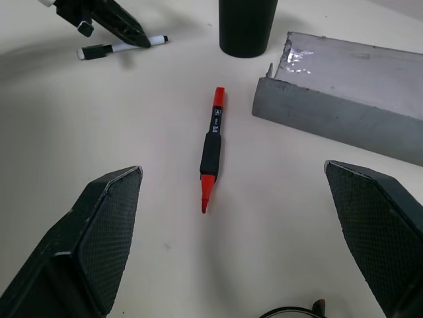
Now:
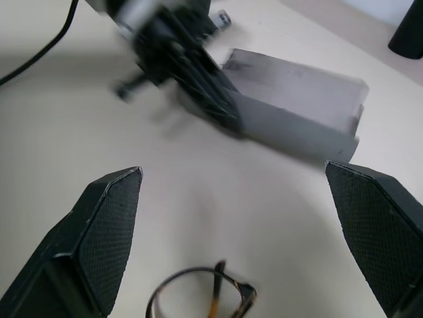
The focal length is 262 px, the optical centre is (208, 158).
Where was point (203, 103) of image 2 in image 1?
moved
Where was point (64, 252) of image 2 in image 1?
on the gripper
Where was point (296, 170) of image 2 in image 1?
hidden
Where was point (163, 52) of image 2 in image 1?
moved
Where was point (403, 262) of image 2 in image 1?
on the gripper
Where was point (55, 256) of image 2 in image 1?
on the gripper
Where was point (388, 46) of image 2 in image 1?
out of view
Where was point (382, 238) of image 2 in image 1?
on the gripper
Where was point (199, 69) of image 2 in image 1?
moved
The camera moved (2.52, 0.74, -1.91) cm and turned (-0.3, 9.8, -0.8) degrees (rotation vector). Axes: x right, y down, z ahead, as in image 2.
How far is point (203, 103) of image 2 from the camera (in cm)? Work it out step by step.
Same point in image 1: it moved, so can't triangulate
Estimated depth ~ 21.1 cm
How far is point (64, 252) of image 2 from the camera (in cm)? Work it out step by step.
Same point in image 1: it moves with the camera, so can't triangulate
Estimated depth ~ 5.5 cm
